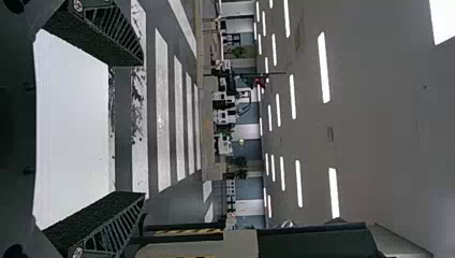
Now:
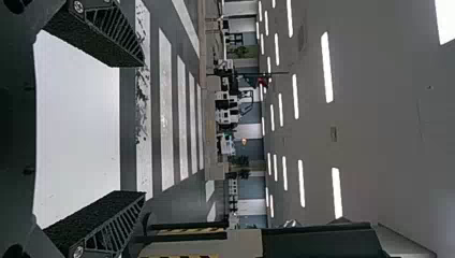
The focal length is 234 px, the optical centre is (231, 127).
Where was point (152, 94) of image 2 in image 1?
[148, 94]
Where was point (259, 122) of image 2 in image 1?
[256, 122]
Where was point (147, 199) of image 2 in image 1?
[145, 200]
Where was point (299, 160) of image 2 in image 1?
[297, 160]
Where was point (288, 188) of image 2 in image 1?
[285, 188]
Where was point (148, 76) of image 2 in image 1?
[144, 77]
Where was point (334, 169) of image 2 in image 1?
[331, 169]
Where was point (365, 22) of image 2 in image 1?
[361, 22]
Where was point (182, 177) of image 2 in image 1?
[179, 178]
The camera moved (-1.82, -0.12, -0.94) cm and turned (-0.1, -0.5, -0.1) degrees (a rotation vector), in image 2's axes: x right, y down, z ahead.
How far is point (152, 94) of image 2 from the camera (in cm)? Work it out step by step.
In image 1: (148, 94)
Lens distortion: small
Corrected for the turn = (148, 94) rotated by (0.1, 0.5, 0.1) degrees = (150, 94)
Parallax in x = 150 - 152 = -2 px, too small to triangulate
Estimated depth ≈ 287.9 cm
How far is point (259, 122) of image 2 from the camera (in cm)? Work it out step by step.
In image 1: (256, 122)
Lens distortion: small
Corrected for the turn = (256, 122) rotated by (0.1, 0.5, 0.1) degrees = (258, 122)
Parallax in x = 258 - 259 = -1 px, too small to triangulate
Estimated depth ≈ 1390.8 cm
